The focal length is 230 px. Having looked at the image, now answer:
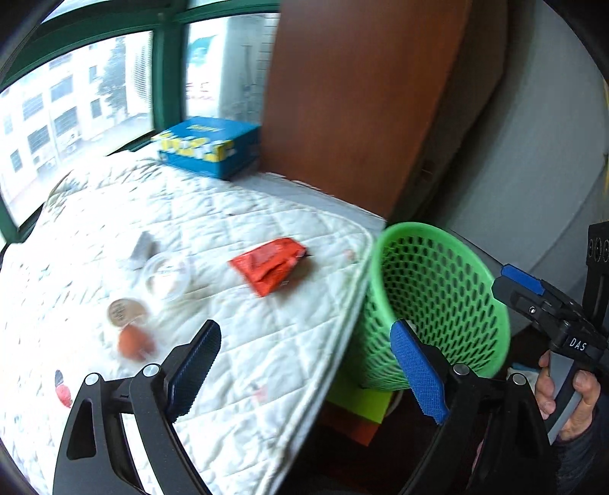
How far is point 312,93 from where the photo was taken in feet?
1.08

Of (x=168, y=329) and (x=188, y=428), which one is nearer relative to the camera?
(x=188, y=428)

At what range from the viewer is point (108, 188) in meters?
0.39

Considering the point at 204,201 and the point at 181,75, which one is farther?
the point at 181,75

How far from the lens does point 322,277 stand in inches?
12.66

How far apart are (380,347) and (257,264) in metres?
0.19

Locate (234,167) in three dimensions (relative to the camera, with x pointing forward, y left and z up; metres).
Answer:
(0.453, 0.147, 0.193)

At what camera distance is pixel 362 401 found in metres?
0.39

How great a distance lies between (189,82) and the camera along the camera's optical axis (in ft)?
2.31

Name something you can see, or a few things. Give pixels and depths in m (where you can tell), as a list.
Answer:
- green mesh basket [438, 301]
- blue box [209, 147]: 0.380 m
- red wrapper [268, 269]: 0.287 m
- clear round lid [166, 276]
- white quilted mattress [236, 381]: 0.218 m
- brown wooden panel [354, 107]: 0.319 m

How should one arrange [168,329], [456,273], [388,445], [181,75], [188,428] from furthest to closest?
[181,75], [388,445], [456,273], [168,329], [188,428]

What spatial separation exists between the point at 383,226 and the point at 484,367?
1.022ft

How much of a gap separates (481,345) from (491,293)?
9.3cm

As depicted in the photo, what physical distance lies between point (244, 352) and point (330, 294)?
0.433ft

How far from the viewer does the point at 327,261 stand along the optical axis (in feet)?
1.11

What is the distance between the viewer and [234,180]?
455 mm

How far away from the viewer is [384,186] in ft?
1.30

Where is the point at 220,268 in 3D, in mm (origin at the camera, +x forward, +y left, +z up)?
(308, 114, -13)
